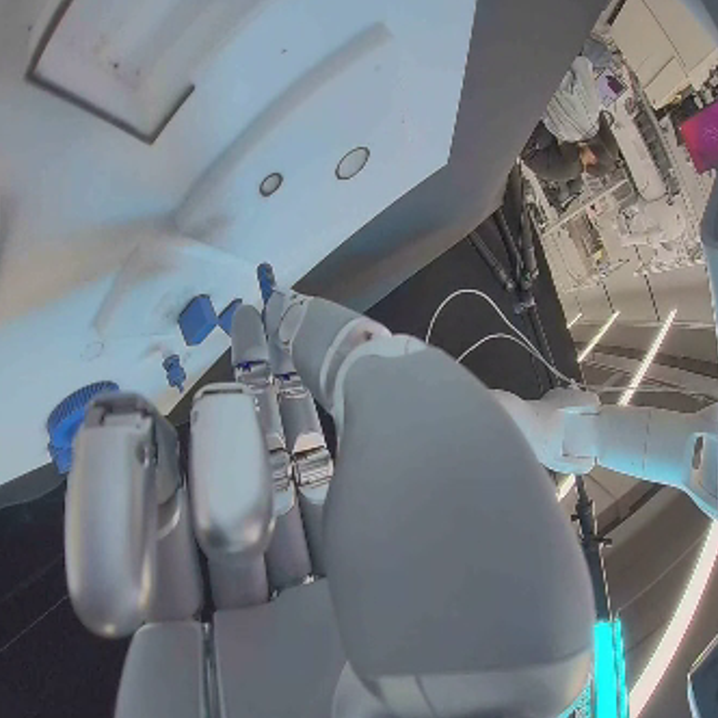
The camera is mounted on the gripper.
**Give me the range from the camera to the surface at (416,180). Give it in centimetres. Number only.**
23.4

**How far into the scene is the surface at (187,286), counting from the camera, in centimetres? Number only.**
15.1

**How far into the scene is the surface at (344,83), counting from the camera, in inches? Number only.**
4.1

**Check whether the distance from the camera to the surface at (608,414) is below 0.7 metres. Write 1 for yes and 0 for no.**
1

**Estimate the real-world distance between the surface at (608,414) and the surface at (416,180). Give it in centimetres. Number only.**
41.7

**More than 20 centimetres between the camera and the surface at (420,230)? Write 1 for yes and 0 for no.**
1

